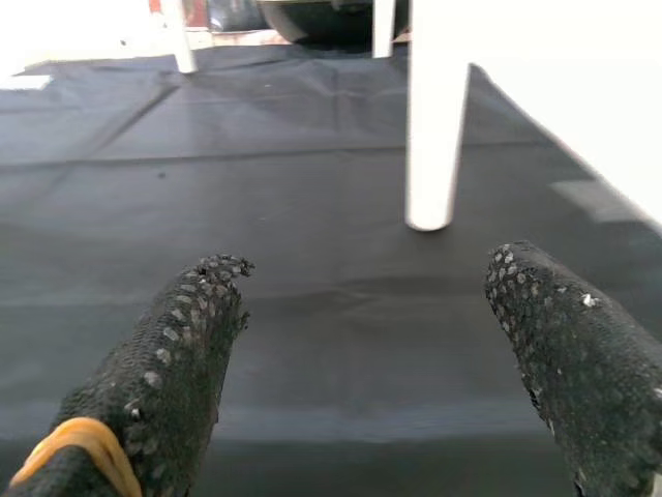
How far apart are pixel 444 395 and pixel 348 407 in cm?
4.6

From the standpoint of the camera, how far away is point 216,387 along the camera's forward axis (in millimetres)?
81

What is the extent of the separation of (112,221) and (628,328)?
0.359 meters

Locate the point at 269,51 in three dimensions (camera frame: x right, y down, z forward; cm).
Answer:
(-12.2, -37.7, 82.1)

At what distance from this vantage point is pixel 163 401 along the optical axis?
6.1cm

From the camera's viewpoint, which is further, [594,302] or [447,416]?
[447,416]

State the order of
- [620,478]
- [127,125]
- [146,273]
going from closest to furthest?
[620,478] → [146,273] → [127,125]

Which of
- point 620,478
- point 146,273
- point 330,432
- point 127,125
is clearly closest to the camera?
point 620,478

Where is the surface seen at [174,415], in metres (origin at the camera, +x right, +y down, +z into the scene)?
(-0.024, 0.026, 0.063)

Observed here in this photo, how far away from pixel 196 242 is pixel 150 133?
0.256 m

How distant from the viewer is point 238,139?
471mm

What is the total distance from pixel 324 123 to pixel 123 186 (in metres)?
0.230

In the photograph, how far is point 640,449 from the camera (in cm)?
5.8

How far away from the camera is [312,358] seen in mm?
221

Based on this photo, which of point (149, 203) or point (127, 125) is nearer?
point (149, 203)

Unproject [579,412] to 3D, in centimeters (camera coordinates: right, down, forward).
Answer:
(4.1, 2.8, 6.8)

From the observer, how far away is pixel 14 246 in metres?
0.315

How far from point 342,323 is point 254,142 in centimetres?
28.8

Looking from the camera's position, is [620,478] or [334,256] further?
[334,256]

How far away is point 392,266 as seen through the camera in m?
0.280

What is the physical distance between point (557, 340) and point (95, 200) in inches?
15.60

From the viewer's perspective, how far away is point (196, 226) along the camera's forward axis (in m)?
0.332

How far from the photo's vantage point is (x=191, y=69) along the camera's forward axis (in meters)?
0.712
